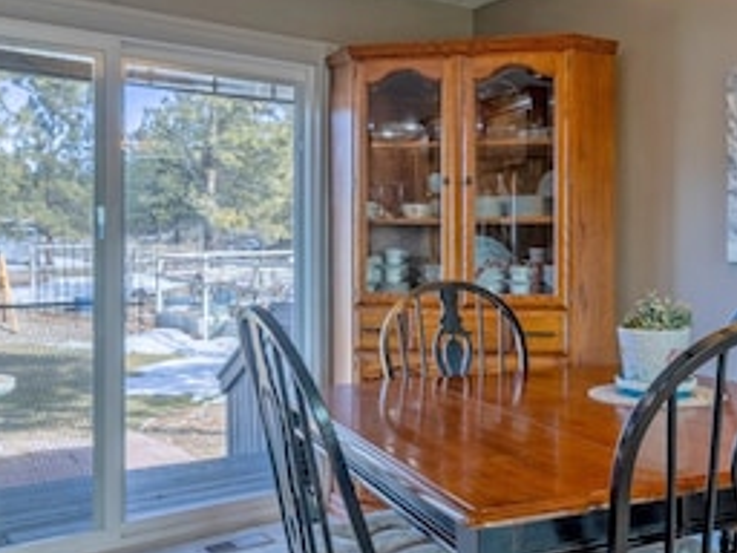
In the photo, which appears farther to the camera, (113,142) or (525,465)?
(113,142)

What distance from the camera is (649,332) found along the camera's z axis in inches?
78.0

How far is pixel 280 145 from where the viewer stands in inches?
141

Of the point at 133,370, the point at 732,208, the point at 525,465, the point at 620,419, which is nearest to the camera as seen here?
the point at 525,465

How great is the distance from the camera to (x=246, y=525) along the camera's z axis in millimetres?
3430

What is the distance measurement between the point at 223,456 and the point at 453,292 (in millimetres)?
1482

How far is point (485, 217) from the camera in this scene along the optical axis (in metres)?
3.41

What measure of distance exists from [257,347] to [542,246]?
181 centimetres

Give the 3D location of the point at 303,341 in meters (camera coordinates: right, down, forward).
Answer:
(-0.26, 0.27, 3.63)

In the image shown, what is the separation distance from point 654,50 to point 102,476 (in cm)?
262

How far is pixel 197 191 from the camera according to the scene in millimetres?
3430

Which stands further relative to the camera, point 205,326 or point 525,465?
point 205,326

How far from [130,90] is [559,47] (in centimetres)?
164

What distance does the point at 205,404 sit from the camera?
3.52 metres

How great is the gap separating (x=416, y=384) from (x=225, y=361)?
1344 millimetres

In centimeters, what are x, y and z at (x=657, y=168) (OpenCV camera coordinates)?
(113, -42, 314)

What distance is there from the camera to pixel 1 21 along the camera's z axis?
299cm

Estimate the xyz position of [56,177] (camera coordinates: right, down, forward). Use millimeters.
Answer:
(-1082, -356, 3113)

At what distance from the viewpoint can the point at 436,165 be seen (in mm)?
3461

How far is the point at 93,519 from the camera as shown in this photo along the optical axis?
3220 mm

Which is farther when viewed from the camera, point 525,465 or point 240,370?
point 240,370

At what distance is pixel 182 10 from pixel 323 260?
44.6 inches

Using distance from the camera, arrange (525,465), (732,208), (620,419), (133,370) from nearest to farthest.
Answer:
(525,465)
(620,419)
(732,208)
(133,370)
